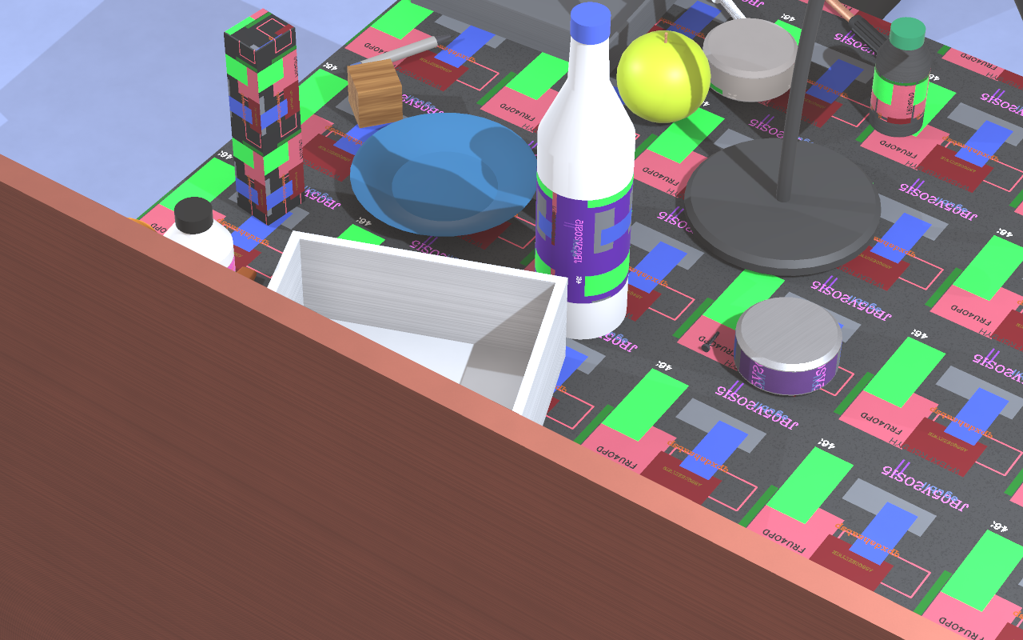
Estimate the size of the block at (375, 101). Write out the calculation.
Real size ≈ 5.5 cm
Endpoints: (369, 63), (380, 124)
Size in pixels = √((380 - 369)² + (124 - 63)²) = 62 px
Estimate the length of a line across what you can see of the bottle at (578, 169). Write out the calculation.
Real size ≈ 7.4 cm
Endpoints: (537, 169), (633, 171)
Size in pixels = √((633 - 537)² + (171 - 169)²) = 96 px
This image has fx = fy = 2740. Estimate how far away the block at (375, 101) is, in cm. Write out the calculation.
Depth = focal length · real size / size in pixels = 2740 · 5.5 / 62 = 243.1 cm
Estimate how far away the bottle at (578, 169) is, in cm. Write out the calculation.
Depth = focal length · real size / size in pixels = 2740 · 7.4 / 96 = 211.2 cm
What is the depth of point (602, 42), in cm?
204.9
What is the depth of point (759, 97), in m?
2.439
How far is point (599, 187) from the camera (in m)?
2.116
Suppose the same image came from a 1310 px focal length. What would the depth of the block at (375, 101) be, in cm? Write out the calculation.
Depth = focal length · real size / size in pixels = 1310 · 5.5 / 62 = 116.2 cm
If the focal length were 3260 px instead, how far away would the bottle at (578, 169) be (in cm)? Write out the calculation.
Depth = focal length · real size / size in pixels = 3260 · 7.4 / 96 = 251.3 cm
